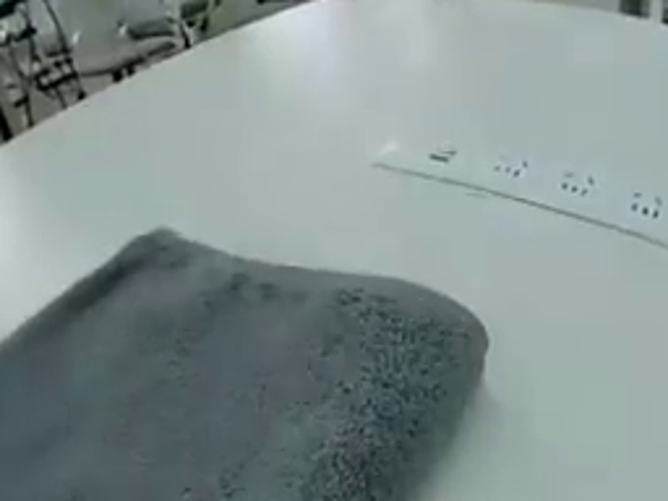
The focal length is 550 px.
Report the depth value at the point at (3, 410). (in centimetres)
Somewhere near 17.6 centimetres.
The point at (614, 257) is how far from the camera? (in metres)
The camera is 0.241 metres from the point at (614, 257).
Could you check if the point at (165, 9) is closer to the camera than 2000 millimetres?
No.
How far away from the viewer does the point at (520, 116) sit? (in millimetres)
Approximately 383 millimetres.
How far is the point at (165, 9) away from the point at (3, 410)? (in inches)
127.4 inches or so.
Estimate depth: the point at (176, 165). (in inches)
The point at (176, 165) sits about 15.2 inches away.
